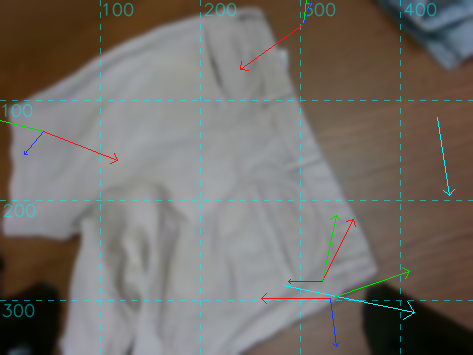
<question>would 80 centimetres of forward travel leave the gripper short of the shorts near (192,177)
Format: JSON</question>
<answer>{"result": false}</answer>
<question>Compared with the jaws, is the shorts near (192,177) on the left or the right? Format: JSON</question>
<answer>{"result": "left"}</answer>
